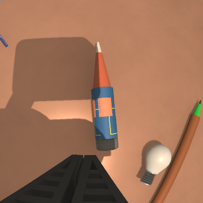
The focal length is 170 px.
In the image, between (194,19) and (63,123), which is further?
(194,19)

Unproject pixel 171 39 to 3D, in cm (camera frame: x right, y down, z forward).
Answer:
(7.9, -7.1, 17.9)

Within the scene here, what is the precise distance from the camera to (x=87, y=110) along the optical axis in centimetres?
14.9

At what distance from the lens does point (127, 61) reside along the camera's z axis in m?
0.163

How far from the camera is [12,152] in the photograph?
0.131 meters

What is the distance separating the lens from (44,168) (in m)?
0.135

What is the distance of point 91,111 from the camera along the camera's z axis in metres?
0.150

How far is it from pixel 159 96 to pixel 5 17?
176mm

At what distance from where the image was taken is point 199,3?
0.203 m

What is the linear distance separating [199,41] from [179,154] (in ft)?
0.474

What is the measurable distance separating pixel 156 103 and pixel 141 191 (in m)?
0.088

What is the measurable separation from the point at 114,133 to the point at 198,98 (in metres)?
0.113

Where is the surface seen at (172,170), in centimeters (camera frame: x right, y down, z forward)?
(6.9, 6.7, 15.0)

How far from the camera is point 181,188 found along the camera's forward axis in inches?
6.28

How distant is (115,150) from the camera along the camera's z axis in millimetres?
150
